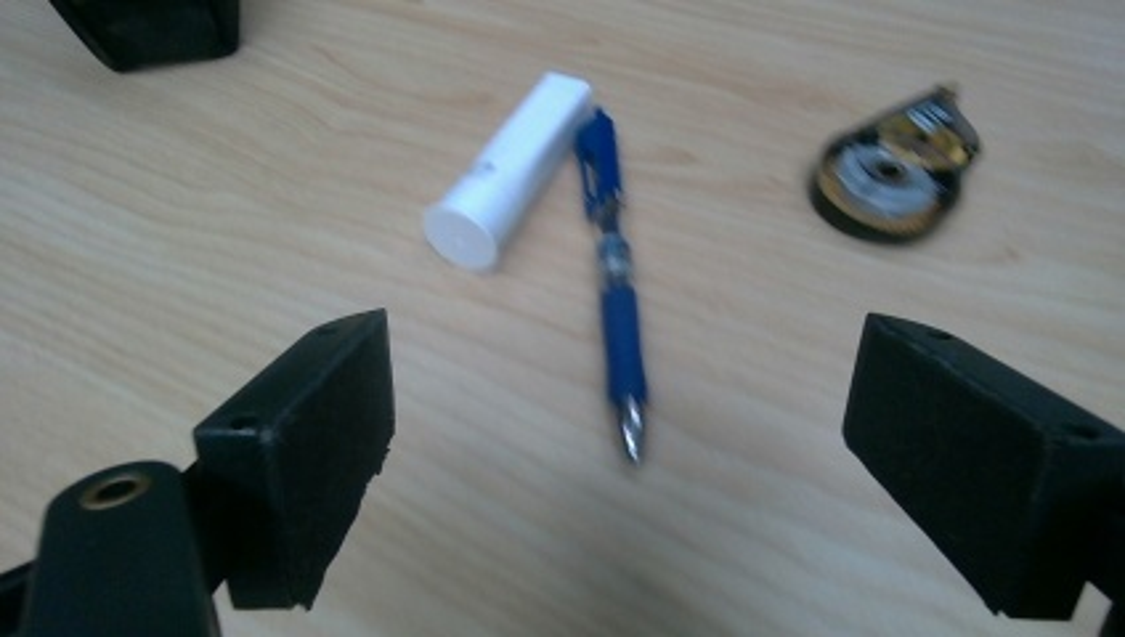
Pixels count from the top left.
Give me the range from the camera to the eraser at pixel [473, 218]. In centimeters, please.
approximately 17.9 centimeters
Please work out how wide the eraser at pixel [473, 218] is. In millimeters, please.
approximately 24 millimeters
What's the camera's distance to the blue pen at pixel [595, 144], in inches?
approximately 8.6 inches
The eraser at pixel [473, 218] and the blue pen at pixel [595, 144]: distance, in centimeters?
approximately 6.5 centimeters
